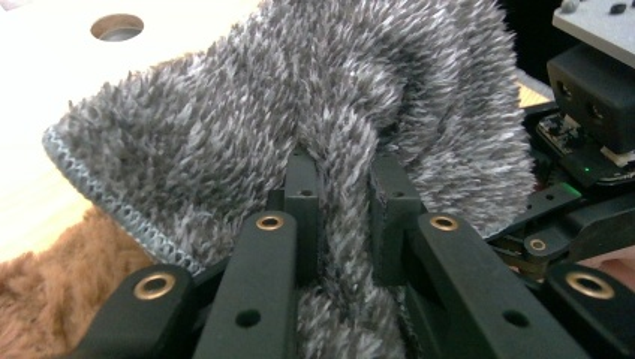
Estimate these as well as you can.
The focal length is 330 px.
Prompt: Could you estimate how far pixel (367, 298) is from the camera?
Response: Estimated at 90 mm.

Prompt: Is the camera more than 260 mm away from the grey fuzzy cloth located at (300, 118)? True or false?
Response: false

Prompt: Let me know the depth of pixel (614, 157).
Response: 135 mm, roughly.

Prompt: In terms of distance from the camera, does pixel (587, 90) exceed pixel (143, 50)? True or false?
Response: false

